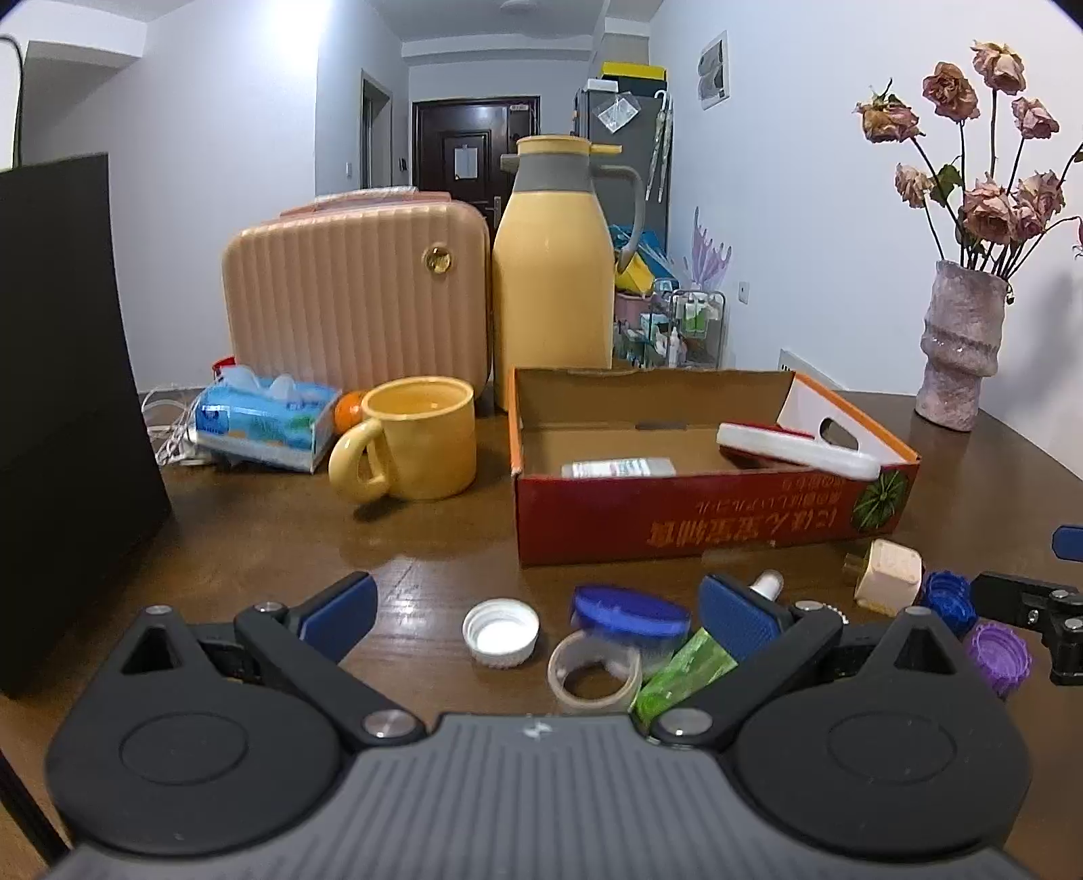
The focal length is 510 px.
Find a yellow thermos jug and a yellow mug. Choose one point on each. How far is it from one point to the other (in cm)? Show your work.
Yellow thermos jug: at (554, 246), depth ~ 48.8 cm
Yellow mug: at (415, 432), depth ~ 37.9 cm
Offset across the image ~ 22.4 cm
Depth offset = 48.8 - 37.9 = 10.9 cm
Distance = sqrt(offset across the image**2 + depth offset**2) = sqrt(22.4**2 + 10.9**2) = 24.9 cm
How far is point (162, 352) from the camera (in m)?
2.522
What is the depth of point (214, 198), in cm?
215.7
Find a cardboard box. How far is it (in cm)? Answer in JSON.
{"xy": [566, 417], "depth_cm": 52.7}
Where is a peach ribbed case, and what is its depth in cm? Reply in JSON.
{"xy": [340, 300], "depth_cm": 48.7}
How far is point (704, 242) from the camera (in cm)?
221.1
